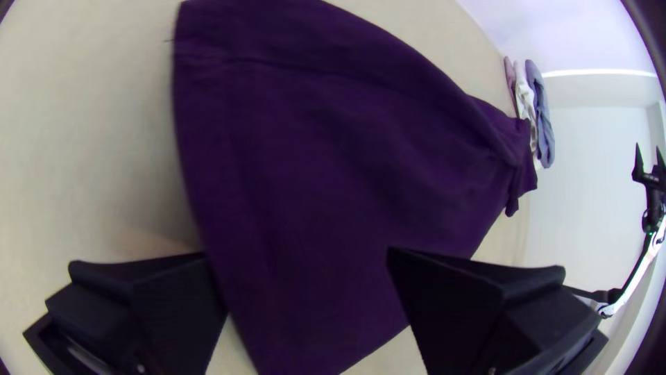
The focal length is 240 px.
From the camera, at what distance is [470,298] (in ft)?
0.170

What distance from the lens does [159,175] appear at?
0.092m

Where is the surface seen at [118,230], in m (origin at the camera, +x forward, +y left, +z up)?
(0.081, 0.090, -0.017)

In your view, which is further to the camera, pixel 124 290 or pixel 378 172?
pixel 378 172

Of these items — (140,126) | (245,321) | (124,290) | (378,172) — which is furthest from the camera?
(378,172)

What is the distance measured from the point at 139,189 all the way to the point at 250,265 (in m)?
0.063

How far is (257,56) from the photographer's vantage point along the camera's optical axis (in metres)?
0.106

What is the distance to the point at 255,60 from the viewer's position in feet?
0.347

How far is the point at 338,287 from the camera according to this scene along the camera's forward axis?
131mm

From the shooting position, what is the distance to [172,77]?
0.296 ft

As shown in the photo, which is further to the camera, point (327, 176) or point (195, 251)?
point (327, 176)

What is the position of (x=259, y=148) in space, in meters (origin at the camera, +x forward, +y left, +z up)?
(0.105, 0.026, 0.020)

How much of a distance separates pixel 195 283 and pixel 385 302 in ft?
0.435

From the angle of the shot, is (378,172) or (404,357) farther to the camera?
(404,357)

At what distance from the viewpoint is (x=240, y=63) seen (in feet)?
0.328

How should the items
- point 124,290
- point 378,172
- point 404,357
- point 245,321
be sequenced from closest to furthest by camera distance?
1. point 124,290
2. point 245,321
3. point 378,172
4. point 404,357

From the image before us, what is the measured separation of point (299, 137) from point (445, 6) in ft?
1.170

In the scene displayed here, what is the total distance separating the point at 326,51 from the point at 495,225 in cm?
40.5

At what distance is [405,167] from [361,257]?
0.065 metres

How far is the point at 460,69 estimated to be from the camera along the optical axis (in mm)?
247

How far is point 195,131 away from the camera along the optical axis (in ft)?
0.322

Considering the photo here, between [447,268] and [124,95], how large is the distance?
0.487 ft

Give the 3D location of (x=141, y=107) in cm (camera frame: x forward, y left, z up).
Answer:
(8.4, 8.1, 3.9)
